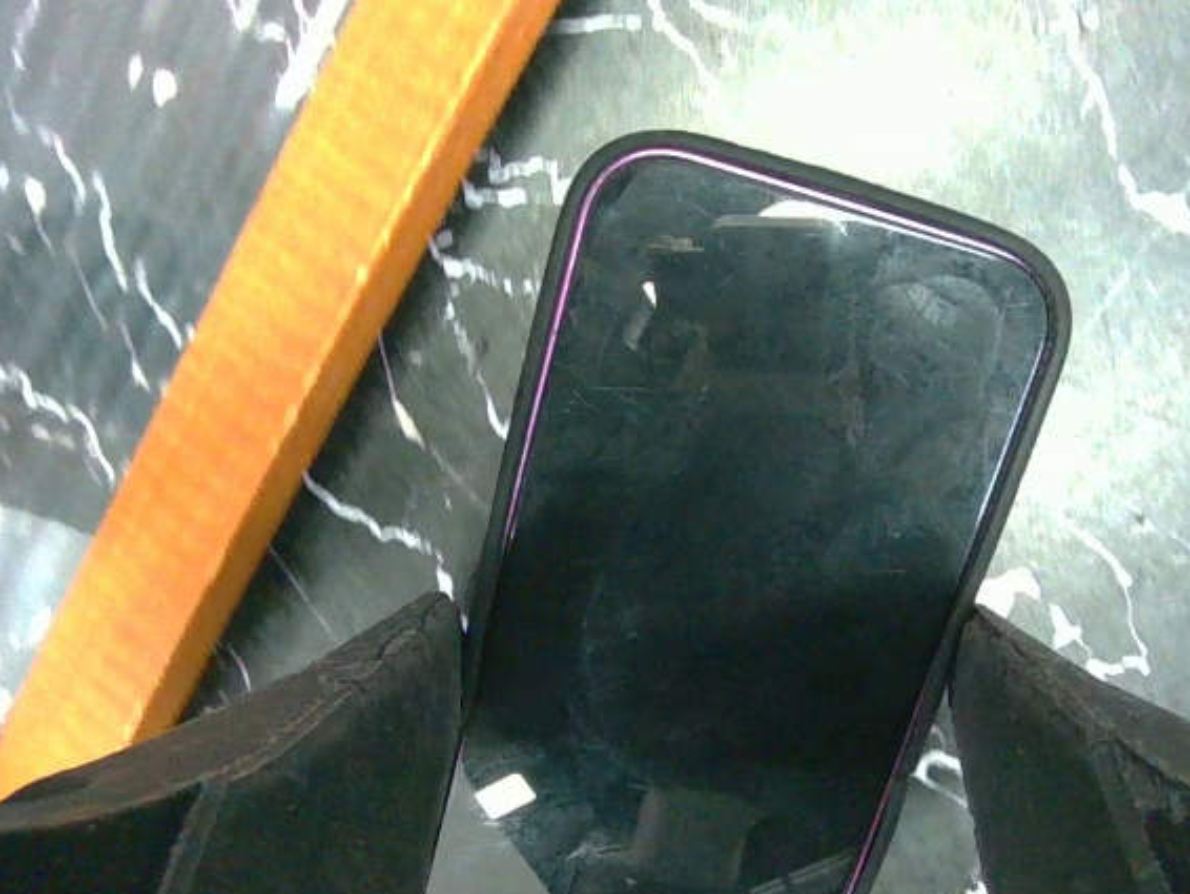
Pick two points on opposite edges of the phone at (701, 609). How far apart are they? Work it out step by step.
Real span ≈ 7.5 cm
Edge pixels: (482, 554), (949, 671)
Span in the image = √((949 − 482)² + (671 − 554)²) = 481 px
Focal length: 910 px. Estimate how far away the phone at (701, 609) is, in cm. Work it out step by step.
Depth = focal length × real span / span in the image = 910 × 7.5 / 481 = 14.2 cm
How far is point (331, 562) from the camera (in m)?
0.153
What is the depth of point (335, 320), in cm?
11.8
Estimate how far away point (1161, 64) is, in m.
0.134
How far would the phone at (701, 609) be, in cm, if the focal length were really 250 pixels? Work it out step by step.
Depth = focal length × real span / span in the image = 250 × 7.5 / 481 = 3.9 cm
